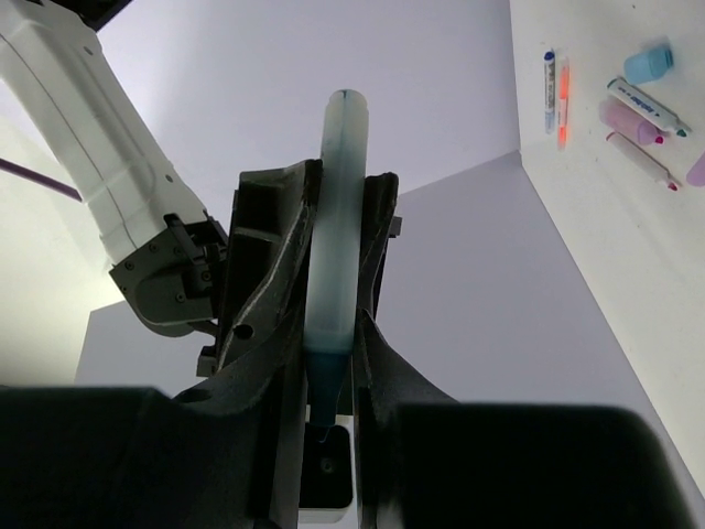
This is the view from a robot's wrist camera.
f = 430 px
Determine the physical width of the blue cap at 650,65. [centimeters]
About 2.2 centimeters.

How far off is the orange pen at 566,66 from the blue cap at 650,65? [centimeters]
About 20.8 centimeters.

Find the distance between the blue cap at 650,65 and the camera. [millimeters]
About 331 millimeters.

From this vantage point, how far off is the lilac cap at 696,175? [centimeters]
About 31.4 centimeters.

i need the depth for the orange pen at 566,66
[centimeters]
About 51.7 centimeters.

